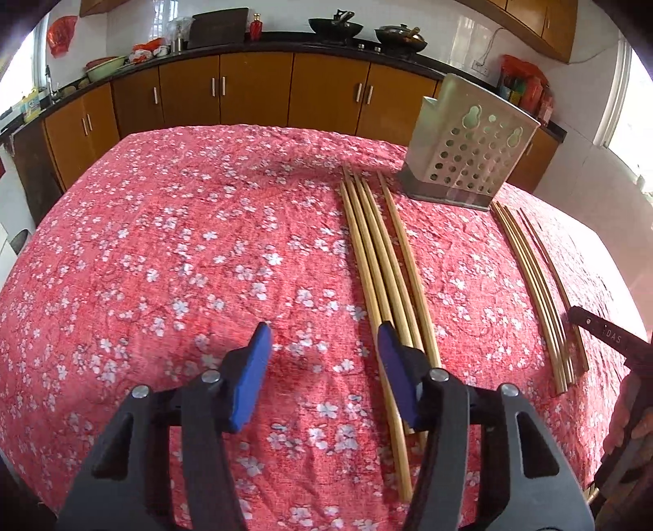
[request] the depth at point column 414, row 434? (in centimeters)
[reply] From the lens, point column 414, row 434 is about 11.2 centimeters away.
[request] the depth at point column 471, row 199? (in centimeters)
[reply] From the lens, point column 471, row 199 is about 26.3 centimeters away.
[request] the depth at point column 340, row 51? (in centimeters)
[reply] From the lens, point column 340, row 51 is about 88.8 centimeters away.
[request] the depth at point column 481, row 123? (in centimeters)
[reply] From the lens, point column 481, row 123 is about 18.0 centimeters away.
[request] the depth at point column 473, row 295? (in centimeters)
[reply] From the lens, point column 473, row 295 is about 18.0 centimeters away.
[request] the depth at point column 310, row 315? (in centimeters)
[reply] From the lens, point column 310, row 315 is about 15.3 centimeters away.
